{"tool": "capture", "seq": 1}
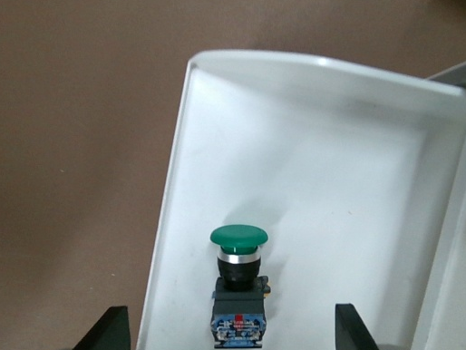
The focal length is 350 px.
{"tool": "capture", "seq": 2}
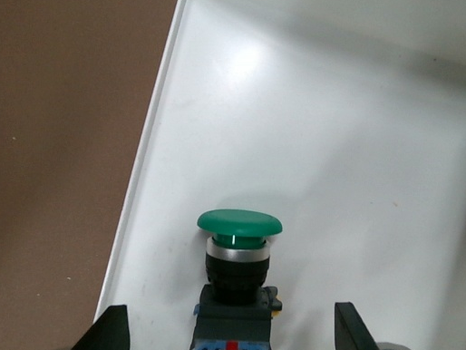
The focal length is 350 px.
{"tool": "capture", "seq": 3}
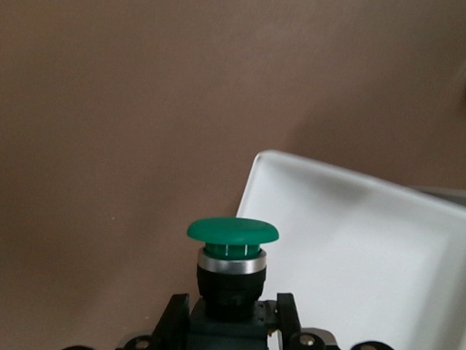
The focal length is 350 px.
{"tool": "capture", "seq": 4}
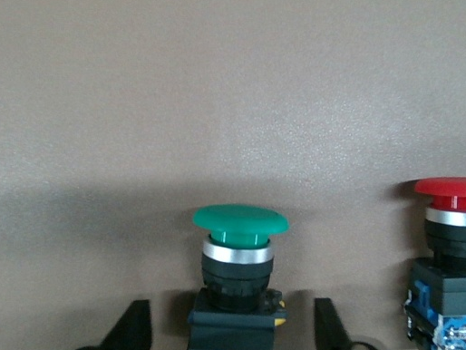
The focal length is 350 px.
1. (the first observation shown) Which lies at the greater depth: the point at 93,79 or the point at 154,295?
The point at 93,79 is more distant.
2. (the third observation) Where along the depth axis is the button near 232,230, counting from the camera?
Its depth is about 13.6 centimetres.
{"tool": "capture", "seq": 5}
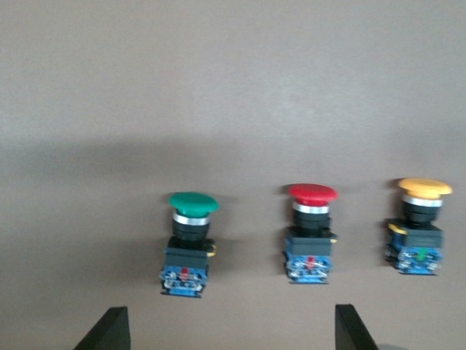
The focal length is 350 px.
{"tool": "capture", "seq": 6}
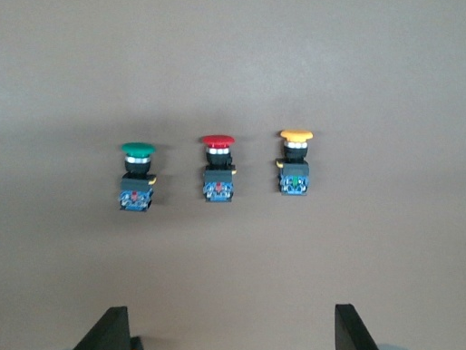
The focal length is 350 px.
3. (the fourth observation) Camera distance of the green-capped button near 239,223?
The depth is 13.3 centimetres.
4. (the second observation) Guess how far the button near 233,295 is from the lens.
Roughly 15.1 centimetres from the viewpoint.
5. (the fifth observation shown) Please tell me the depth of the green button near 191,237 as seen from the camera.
It's 27.0 centimetres away.
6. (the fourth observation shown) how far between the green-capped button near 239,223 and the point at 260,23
It comes to 9.2 centimetres.
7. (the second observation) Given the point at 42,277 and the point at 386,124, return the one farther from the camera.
The point at 42,277 is farther.
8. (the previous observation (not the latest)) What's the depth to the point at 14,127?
Roughly 28.1 centimetres.
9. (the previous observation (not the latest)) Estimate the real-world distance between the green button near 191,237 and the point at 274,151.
Roughly 9.6 centimetres in a straight line.
